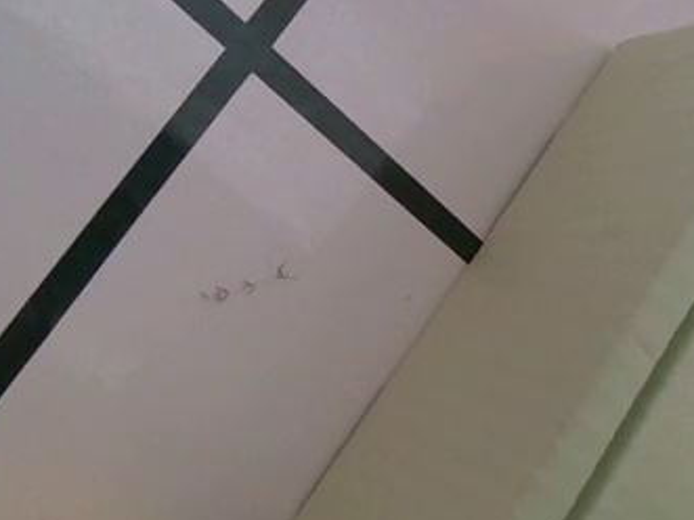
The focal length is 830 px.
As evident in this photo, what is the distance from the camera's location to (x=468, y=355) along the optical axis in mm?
100

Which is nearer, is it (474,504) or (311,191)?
(474,504)

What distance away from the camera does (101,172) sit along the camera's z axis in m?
0.10

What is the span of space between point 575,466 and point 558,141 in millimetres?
56

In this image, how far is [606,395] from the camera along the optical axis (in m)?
0.08

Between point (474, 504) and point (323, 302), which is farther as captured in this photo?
point (323, 302)

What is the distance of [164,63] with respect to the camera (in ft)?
0.32

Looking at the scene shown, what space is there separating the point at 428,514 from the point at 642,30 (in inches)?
3.32

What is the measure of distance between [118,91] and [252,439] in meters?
0.04

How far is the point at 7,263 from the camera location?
0.305 ft

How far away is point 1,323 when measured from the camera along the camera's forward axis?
0.09 meters

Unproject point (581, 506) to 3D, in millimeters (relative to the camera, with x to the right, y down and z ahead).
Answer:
(23, 24, 79)

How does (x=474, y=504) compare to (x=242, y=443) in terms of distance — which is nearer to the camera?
(x=474, y=504)

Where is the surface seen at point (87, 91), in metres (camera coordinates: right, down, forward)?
(-0.028, -0.018, 0.095)

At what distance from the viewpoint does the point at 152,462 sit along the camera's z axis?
0.329ft

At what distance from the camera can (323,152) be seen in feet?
0.35

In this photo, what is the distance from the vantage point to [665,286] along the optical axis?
0.270 ft

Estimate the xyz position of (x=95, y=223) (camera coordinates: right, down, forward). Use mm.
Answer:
(-28, -4, 96)

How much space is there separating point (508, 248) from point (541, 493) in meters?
0.04

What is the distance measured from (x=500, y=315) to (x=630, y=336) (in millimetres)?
22
